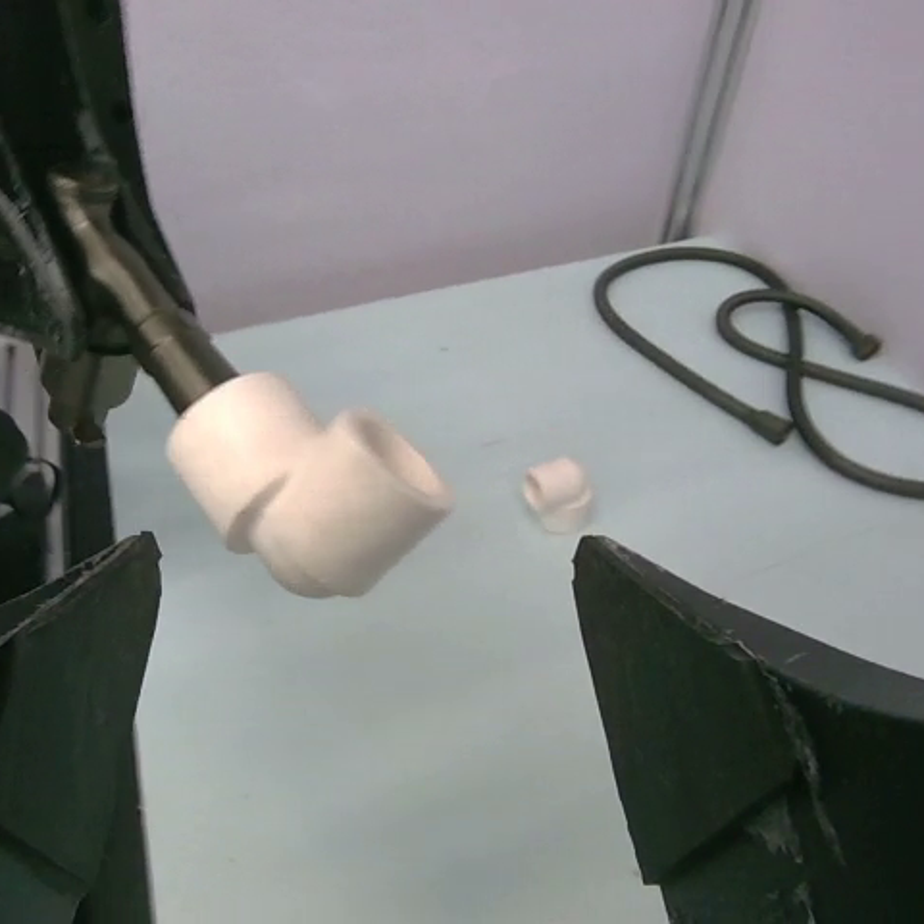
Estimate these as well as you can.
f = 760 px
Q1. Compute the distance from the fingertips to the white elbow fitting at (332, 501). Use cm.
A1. ~2.9cm

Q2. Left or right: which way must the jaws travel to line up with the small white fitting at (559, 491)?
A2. Right

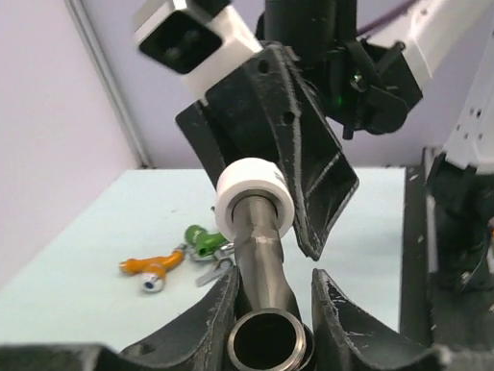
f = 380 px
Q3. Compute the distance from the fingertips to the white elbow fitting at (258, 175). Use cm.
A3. ~5.2cm

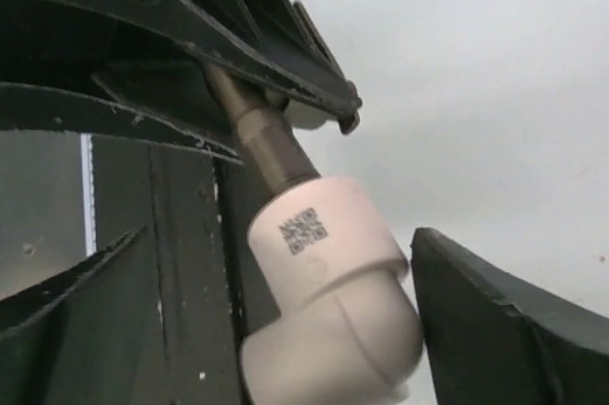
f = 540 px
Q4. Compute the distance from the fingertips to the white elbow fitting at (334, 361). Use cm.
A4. ~3.9cm

